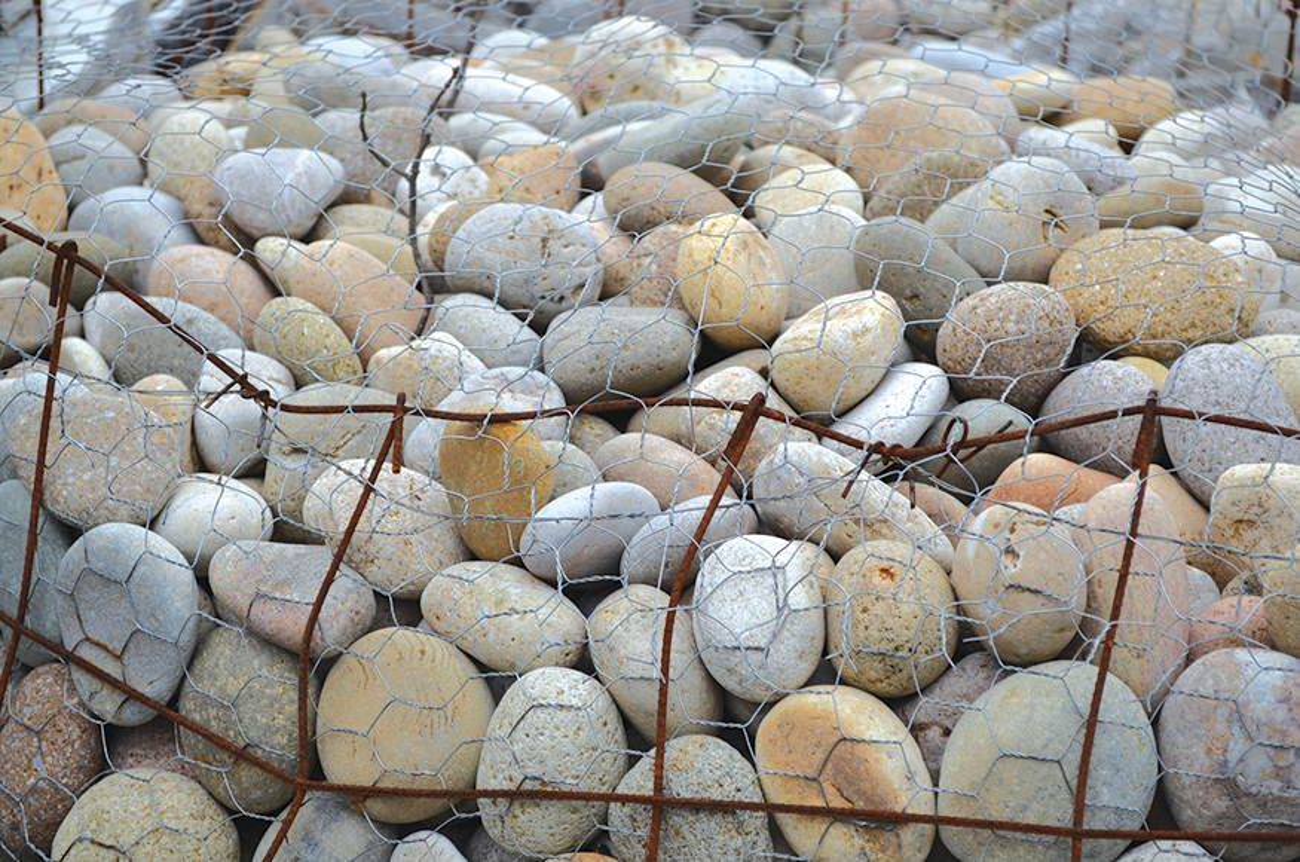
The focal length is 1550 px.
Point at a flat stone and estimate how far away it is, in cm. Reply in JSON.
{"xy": [244, 717], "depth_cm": 84.6}
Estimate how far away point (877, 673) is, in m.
0.816
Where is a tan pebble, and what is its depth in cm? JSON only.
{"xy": [400, 717], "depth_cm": 83.3}
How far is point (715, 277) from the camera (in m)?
1.020
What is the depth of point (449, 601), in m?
0.853
